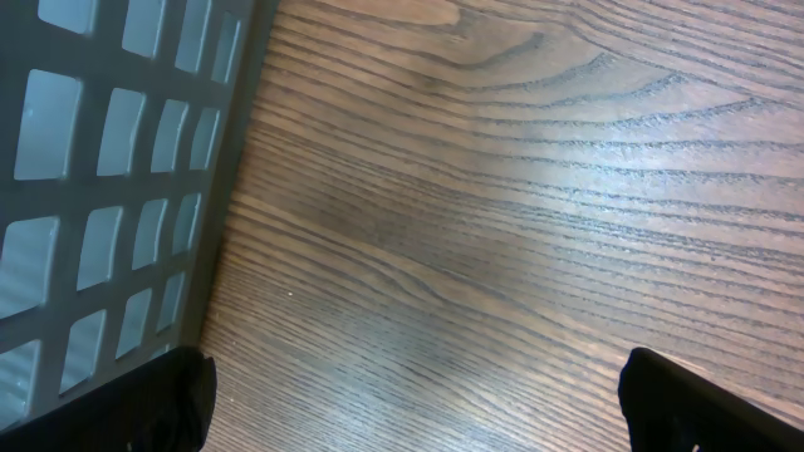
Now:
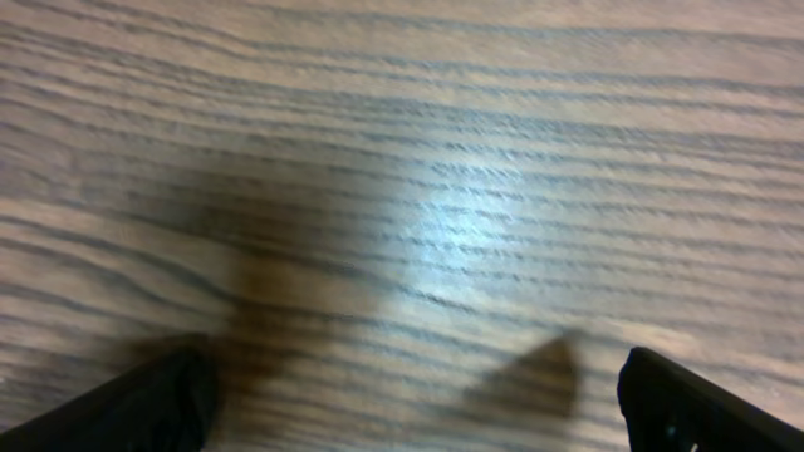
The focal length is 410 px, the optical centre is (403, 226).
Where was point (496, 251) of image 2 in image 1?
[584, 298]
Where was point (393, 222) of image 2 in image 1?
[526, 273]
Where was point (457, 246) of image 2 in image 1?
[560, 292]
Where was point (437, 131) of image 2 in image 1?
[561, 227]
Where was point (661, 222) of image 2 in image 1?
[700, 298]
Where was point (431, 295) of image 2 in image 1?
[542, 315]
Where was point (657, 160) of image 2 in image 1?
[708, 259]
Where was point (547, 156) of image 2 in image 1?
[627, 248]
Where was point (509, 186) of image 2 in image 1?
[599, 263]
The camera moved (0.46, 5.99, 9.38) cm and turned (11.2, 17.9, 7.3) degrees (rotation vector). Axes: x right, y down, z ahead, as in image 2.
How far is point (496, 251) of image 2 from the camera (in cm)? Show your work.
Match in image 1: (584, 298)
Lens distortion: small
With the camera's turn undone = (584, 298) rotated by (-11.2, -17.9, -7.3) degrees = (463, 360)
Shift in y = 360 - 251 = 109 px
Pixels from centre = 360 - 226 = 134 px
Depth = (focal length * move down - pixels from centre * move ahead) / shift = (410 * 5.99 - 134 * 9.38) / 109 = (2455.9 - 1256.92) / 109 = 1198.98 / 109 = 11.0 cm
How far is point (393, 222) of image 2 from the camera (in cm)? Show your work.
Match in image 1: (526, 273)
Lens distortion: small
With the camera's turn undone = (526, 273) rotated by (-11.2, -17.9, -7.3) degrees = (406, 345)
Shift in y = 345 - 222 = 123 px
Pixels from centre = 345 - 226 = 119 px
Depth = (focal length * move down - pixels from centre * move ahead) / shift = (410 * 5.99 - 119 * 9.38) / 123 = (2455.9 - 1116.22) / 123 = 1339.68 / 123 = 10.9 cm
